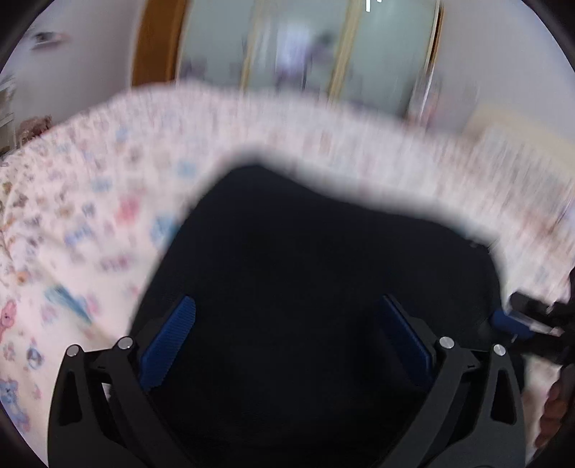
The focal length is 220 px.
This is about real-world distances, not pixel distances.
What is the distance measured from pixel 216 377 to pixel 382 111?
230.4 centimetres

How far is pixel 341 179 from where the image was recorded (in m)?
0.336

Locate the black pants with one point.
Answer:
(306, 270)

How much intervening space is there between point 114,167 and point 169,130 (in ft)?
0.624

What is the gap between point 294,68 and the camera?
157.7 cm

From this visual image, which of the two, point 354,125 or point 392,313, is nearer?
point 392,313

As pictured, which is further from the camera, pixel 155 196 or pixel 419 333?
pixel 155 196

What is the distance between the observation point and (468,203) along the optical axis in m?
0.416

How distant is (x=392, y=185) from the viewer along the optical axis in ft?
1.184

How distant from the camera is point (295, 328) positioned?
121 millimetres

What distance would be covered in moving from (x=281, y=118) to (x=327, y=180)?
0.508m

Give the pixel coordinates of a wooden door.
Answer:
(155, 43)

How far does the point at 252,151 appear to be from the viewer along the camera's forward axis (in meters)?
0.360

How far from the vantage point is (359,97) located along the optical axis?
1698mm

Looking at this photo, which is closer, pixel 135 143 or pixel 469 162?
pixel 135 143

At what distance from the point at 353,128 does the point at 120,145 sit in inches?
31.74

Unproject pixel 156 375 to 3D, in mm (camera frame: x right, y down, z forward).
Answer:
(-50, 54, 61)

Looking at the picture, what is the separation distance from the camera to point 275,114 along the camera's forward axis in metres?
0.728

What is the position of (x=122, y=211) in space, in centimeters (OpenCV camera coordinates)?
(-17.1, -2.5, 18.3)
